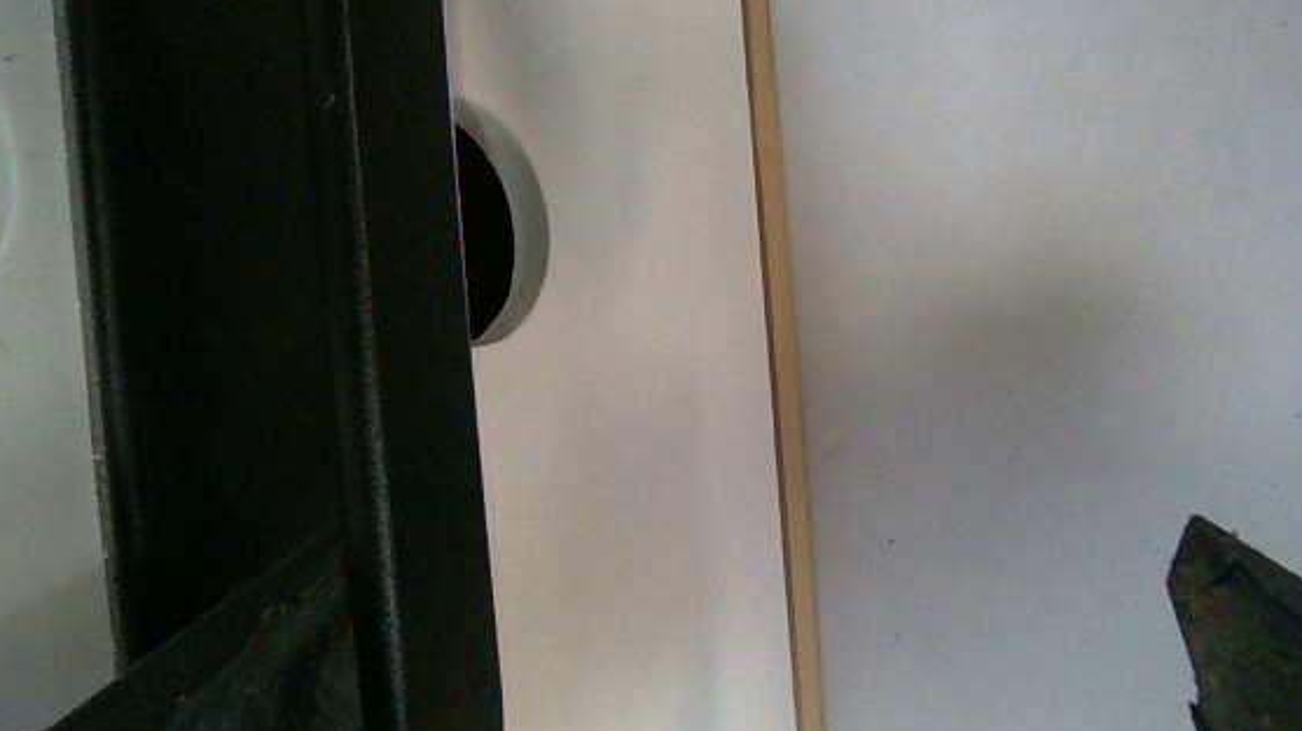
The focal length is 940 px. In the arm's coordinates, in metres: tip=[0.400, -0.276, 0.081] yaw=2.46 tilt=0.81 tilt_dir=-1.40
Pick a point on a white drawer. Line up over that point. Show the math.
White drawer: pixel (1, 540)
Where the gripper would land: (1087, 446)
Offset right in the picture ≈ -0.053 m
Offset up in the picture ≈ 0.000 m
Picture right, in the arm's axes = (cos(yaw), sin(yaw)) = (cos(2.46), sin(2.46)) = (-0.777, 0.630)
Picture up, in the arm's axes = (-sin(yaw), cos(yaw)) = (-0.630, -0.777)
Move = offset right × picture right + offset up × picture up = -0.053 × (-0.777, 0.630) + 0.000 × (-0.630, -0.777) = (0.041, -0.033) m
Target = tip + move = (0.400, -0.276) + (0.041, -0.033) = (0.441, -0.309) m
Length of the move = √(0.041² + (-0.033)²) = 0.053 m
Lined up before moving (within 0.02 m)? 0.053 ≥ 0.02, so no
